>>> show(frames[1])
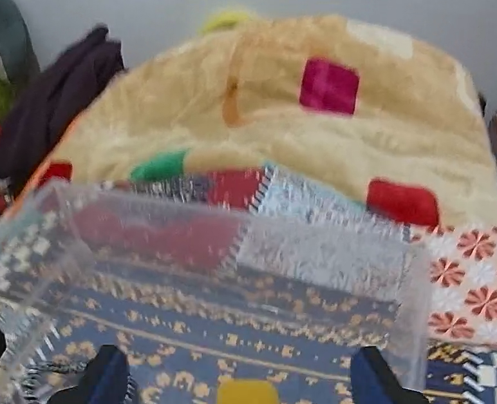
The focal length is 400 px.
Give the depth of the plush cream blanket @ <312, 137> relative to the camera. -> About 508 millimeters.
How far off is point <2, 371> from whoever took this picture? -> About 221 millimeters.
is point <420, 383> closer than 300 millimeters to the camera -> Yep.
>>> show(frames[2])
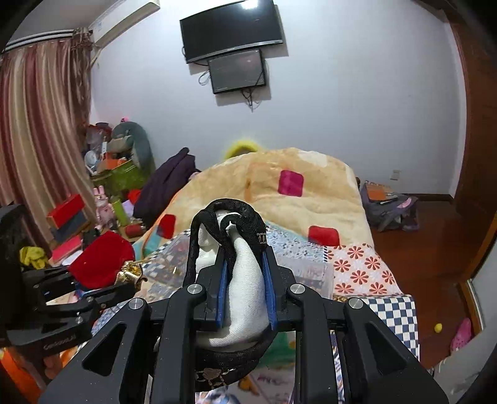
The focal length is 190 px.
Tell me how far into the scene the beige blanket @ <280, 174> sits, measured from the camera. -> About 652 millimeters.
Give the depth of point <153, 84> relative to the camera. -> About 1319 millimeters.
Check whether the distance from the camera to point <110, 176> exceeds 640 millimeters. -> Yep.
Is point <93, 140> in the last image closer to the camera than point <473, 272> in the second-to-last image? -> Nope.
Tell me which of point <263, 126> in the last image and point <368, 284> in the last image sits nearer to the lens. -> Point <368, 284> in the last image.
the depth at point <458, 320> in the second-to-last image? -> About 290 millimeters.
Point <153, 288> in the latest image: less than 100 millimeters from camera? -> Nope.
